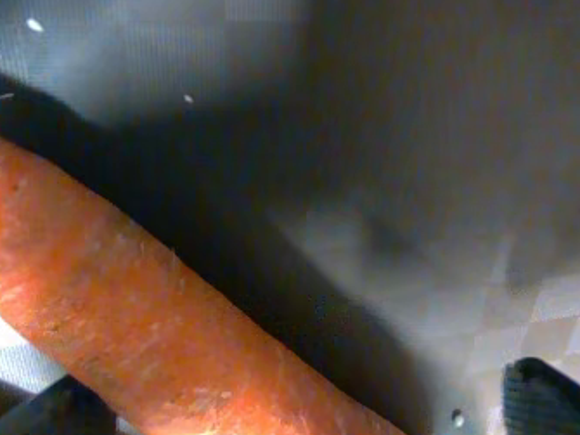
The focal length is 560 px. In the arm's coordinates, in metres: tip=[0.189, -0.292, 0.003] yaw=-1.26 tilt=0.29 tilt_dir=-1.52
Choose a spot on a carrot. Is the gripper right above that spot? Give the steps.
Carrot: at (243, 415)
Going straight down, the gripper lands at: (305, 391)
Gap right in the picture ≈ -0.011 m
Gap up in the picture ≈ 0.010 m (measured parallel to the ground, though from here the point appears below the landing spot)
Picture right, in the arm's axes = (cos(yaw), sin(yaw)) = (cos(-1.26), sin(-1.26)) = (0.306, -0.952)
Picture up, in the arm's axes = (-sin(yaw), cos(yaw)) = (0.952, 0.306)
Move = gap right * picture right + gap up * picture up = -0.011 * (0.306, -0.952) + 0.010 * (0.952, 0.306) = (0.006, 0.014) m
Goal = tip + move = (0.189, -0.292) + (0.006, 0.014) = (0.195, -0.278) m
Length of the move = sqrt(0.006^2 + 0.014^2) = 0.015 m
Lined up (within 0.02 m)? 0.015 < 0.02, so yes
